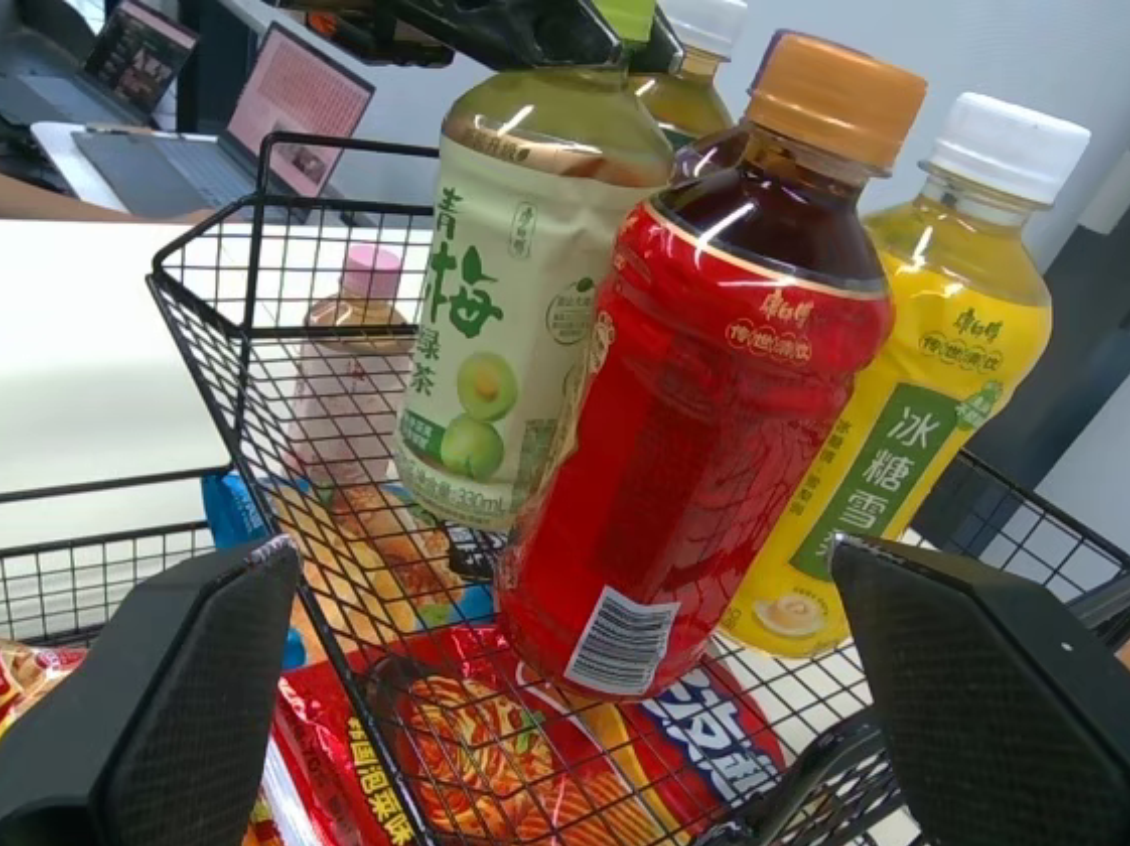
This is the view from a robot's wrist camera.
[request] What 3D move in camera directions (left/right, up/down, forward/back) takes the laptop at (301, 91) to the position of the yellow bottle at (973, 303)? (in cm) Use signs: + is right and up and forward. Format: JSON
[reply] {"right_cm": 41.6, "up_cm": -54.6, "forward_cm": -98.7}
[request] Is the white cap at (1000, 146) farther from the camera or closer to it than the laptop at (301, 91)? Format: JSON
[reply] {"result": "closer"}
[request] With the yellow bottle at (973, 303) as the fixed target, is the orange cap at (820, 91) moved down or up in the image? Format: JSON
[reply] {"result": "down"}
[request] Thinking about the laptop at (301, 91), would the orange cap at (820, 91) need to go farther away from the camera or closer to the camera to end up in the same spot? Format: JSON
[reply] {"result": "farther"}
[request] Considering only the image's vertical axis, to reach the white cap at (1000, 146), which way does the yellow bottle at (973, 303) need to move? Format: JSON
[reply] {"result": "up"}
